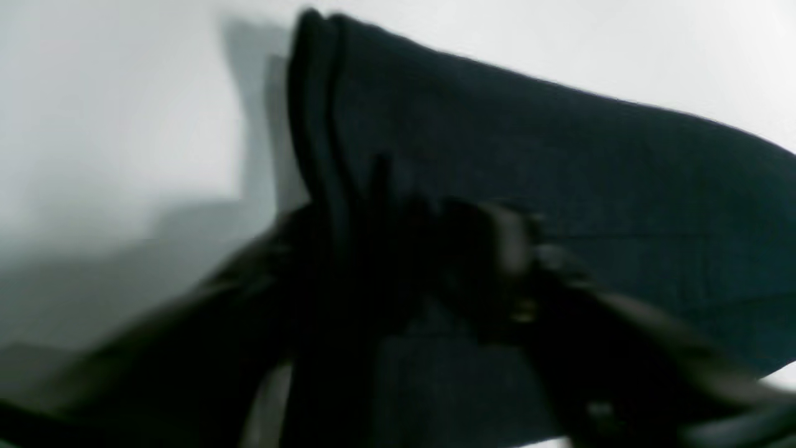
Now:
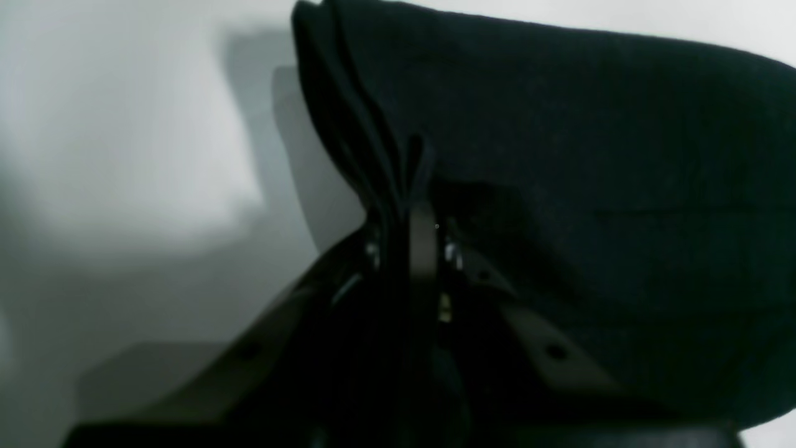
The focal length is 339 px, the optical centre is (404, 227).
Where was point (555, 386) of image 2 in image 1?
on the gripper
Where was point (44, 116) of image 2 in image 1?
out of view
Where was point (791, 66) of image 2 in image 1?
[639, 105]
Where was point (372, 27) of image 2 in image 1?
moved
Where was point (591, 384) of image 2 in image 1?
on the gripper
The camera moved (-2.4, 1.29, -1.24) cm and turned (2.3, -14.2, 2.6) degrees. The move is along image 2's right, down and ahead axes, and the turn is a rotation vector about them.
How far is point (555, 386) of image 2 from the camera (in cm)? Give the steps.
In image 1: it moves with the camera, so can't triangulate
Depth by eye ≈ 5.3 cm
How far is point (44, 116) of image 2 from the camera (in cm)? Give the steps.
In image 1: out of view, so can't triangulate
Depth by eye ≈ 11.3 cm
